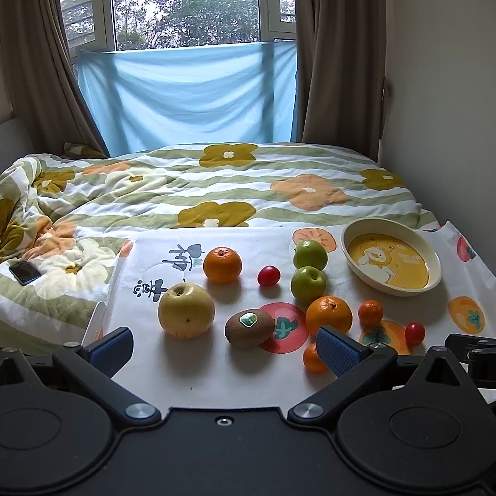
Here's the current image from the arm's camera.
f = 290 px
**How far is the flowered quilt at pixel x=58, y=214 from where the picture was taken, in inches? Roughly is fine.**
39in

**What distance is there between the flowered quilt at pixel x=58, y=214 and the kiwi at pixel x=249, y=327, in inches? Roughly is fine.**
39in

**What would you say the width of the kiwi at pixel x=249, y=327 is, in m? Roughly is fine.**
0.06m

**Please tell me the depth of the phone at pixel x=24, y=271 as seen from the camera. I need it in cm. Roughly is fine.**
76cm

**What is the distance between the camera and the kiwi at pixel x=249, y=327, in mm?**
333mm

